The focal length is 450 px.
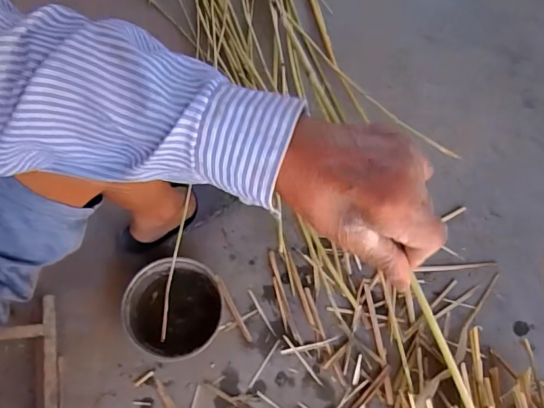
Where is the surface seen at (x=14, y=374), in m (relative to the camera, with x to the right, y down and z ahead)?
(-0.423, 0.280, 0.736)

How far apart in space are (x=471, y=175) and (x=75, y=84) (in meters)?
0.81

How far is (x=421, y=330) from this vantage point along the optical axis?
2.558 ft

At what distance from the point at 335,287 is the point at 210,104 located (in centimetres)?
59.9

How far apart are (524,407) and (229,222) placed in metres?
0.56

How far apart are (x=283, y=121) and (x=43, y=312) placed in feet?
2.15

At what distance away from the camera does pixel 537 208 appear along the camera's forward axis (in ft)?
2.92

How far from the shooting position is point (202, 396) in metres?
0.75

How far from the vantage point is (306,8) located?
106.7cm

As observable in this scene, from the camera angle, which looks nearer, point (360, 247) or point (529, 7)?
point (360, 247)

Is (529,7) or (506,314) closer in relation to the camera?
(506,314)

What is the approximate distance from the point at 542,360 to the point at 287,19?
33.08 inches

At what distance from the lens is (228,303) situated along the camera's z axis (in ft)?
2.60

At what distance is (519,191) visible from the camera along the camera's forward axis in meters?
0.90

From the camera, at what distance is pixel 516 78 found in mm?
1011

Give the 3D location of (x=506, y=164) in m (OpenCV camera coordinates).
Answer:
(0.480, -0.080, 0.920)

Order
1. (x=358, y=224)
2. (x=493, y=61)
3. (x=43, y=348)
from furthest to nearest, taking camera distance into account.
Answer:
1. (x=493, y=61)
2. (x=43, y=348)
3. (x=358, y=224)

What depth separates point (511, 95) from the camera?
98.4 cm

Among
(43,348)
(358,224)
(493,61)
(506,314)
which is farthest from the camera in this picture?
(493,61)

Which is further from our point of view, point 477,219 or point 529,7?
point 529,7

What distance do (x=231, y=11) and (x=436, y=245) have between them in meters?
0.88

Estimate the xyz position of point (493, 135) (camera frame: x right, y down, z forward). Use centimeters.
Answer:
(46.2, -14.2, 93.7)

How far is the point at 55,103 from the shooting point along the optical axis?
0.30m
